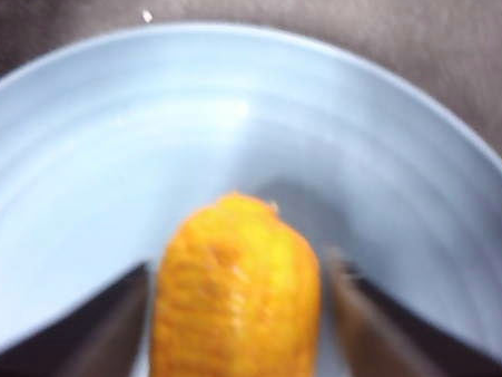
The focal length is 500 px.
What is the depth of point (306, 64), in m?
0.136
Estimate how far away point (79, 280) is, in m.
0.152
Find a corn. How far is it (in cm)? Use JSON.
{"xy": [234, 322], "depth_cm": 10.2}
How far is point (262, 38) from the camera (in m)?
0.137
